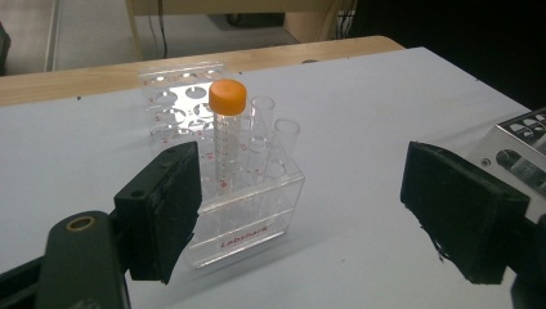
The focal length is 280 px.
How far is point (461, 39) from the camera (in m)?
0.985
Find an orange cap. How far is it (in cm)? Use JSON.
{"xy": [228, 90], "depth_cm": 15.2}
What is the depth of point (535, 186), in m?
0.241
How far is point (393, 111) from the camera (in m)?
0.383
